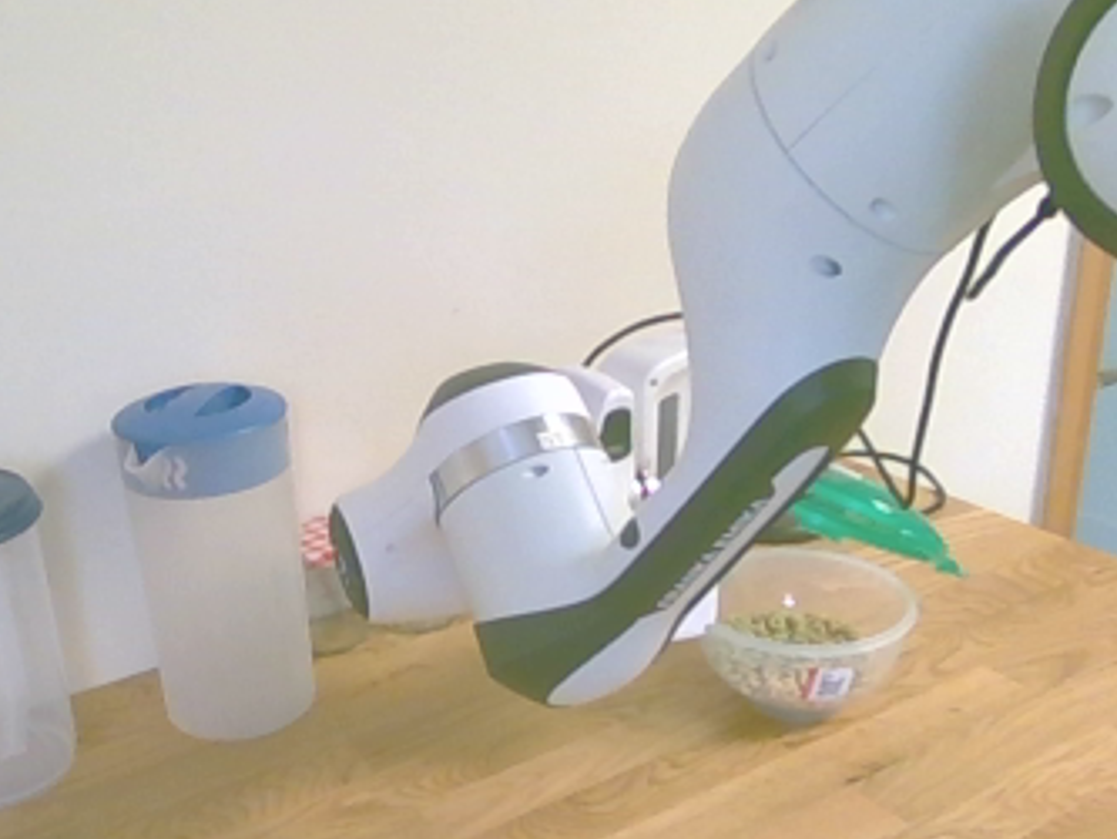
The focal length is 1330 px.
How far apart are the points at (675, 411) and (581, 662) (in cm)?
22.5
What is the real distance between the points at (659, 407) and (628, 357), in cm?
3.5
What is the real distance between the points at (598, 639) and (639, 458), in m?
0.19
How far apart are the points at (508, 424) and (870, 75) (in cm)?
26.5
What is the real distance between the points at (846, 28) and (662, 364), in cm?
33.5
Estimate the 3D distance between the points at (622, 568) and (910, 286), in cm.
17.5
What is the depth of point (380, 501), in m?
0.72
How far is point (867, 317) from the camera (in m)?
0.52
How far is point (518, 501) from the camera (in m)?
0.66
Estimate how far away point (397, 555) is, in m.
0.72
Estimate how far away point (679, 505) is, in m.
0.57
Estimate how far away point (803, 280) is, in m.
0.50
